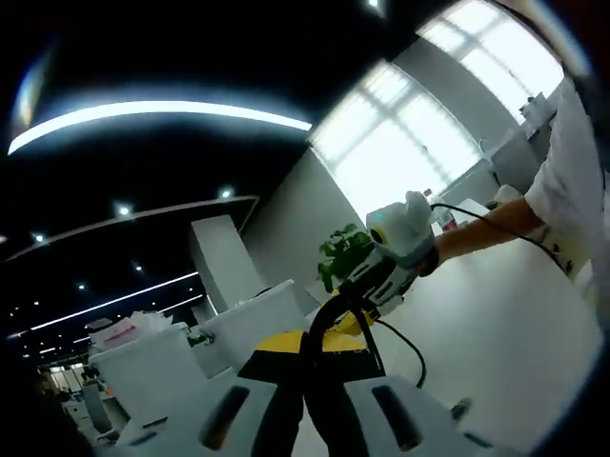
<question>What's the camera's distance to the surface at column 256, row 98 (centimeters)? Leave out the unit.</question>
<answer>199.1</answer>
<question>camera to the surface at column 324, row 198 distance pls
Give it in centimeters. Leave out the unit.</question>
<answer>298.5</answer>
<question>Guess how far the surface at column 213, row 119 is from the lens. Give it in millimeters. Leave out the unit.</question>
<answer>1918</answer>
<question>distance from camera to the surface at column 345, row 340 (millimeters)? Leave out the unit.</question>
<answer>89</answer>
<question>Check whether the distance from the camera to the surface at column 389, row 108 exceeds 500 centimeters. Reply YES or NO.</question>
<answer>NO</answer>
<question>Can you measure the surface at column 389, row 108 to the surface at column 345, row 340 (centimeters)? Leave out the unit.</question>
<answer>273.8</answer>
